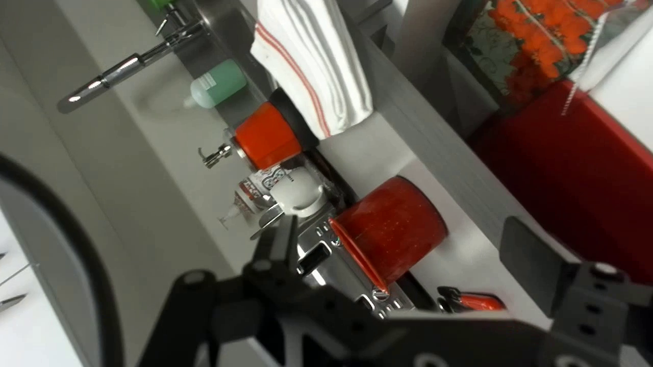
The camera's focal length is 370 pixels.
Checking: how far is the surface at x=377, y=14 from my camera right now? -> around 36.9 cm
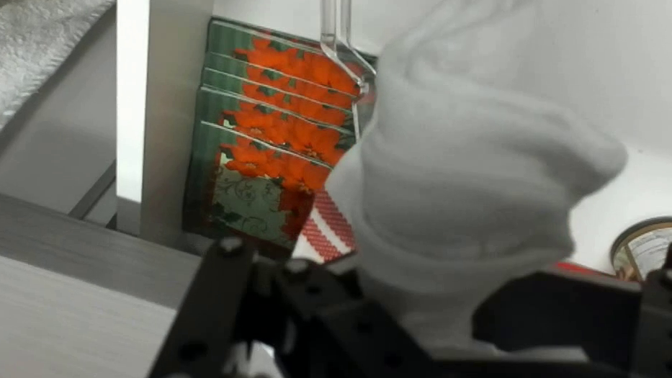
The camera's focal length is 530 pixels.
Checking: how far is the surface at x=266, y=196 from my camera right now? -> around 44.1 cm
